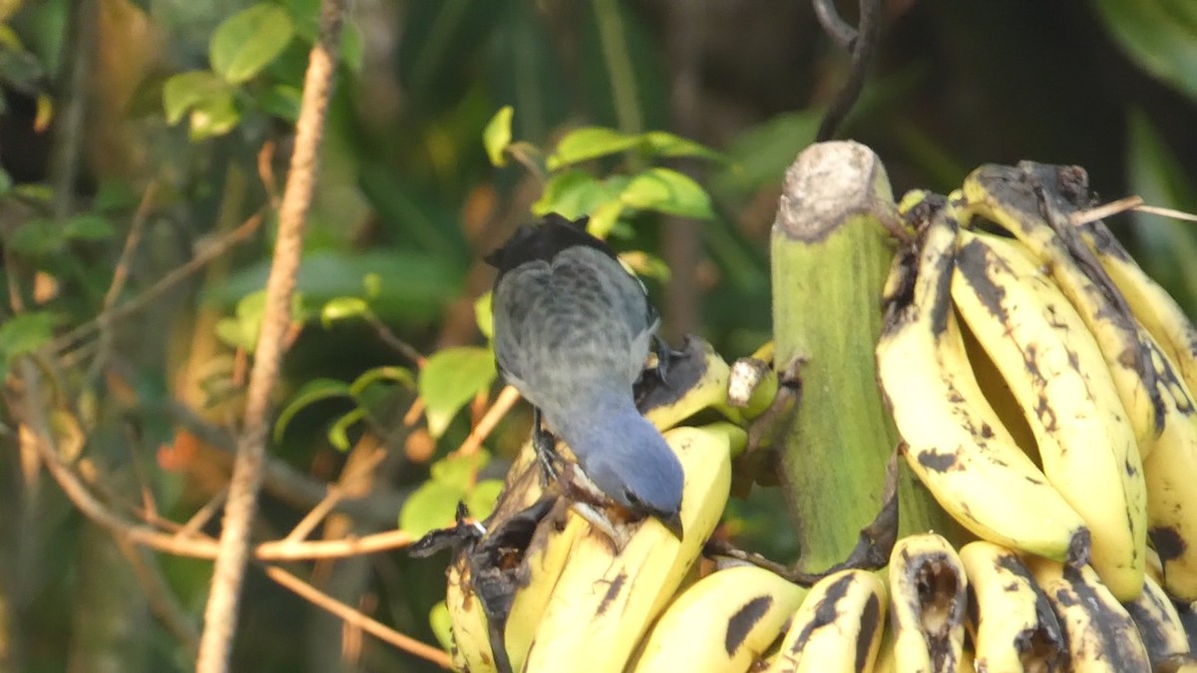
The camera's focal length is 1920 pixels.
[request] What is the depth value of the green leaf at 589,145 in inches?
[reply] 33
[request] How far is the twig at 160,285 from where the picture was taken in inches?
[reply] 36
[request] In three-dimensional space, how far apart are the banana stem at 836,350 and the twig at 160,285 in inches?
[reply] 16
[request] Quick one: depth of the banana stem in inches?
[reply] 25
